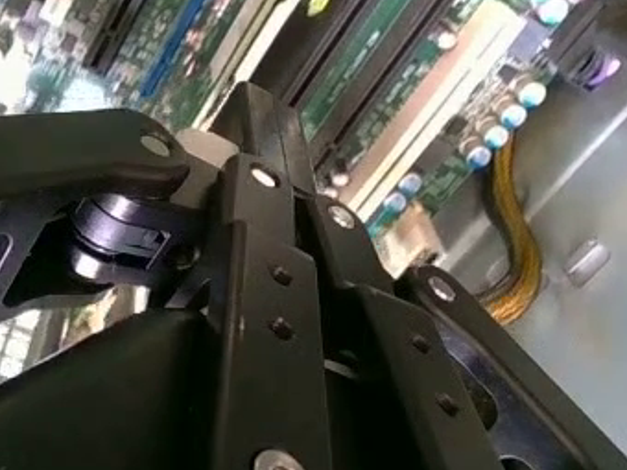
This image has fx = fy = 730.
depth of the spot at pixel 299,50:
229 millimetres
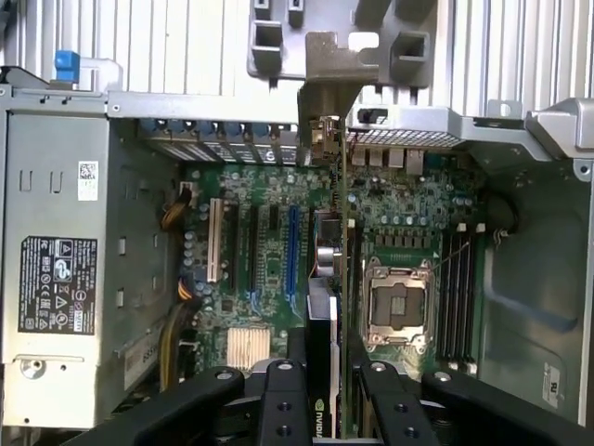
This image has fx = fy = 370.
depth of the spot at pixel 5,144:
239 millimetres
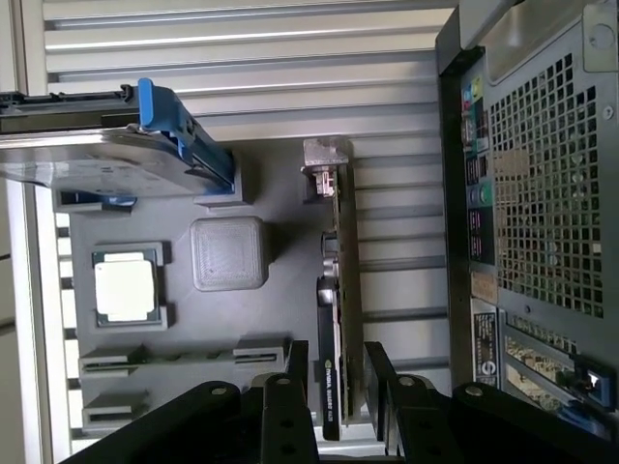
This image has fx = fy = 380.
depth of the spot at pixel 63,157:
158 millimetres
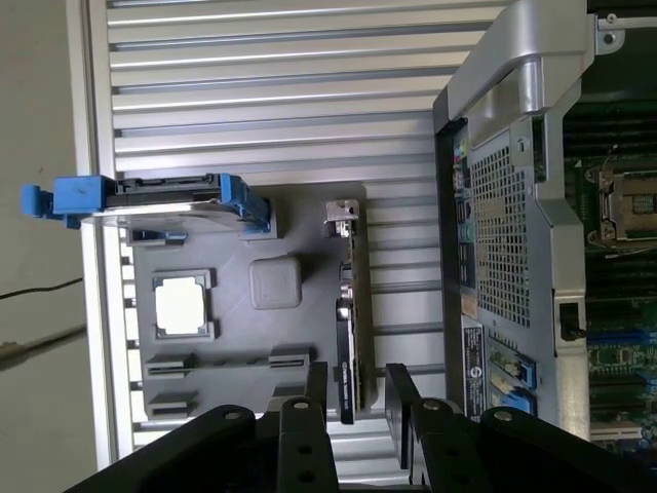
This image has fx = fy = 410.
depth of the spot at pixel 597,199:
351 millimetres
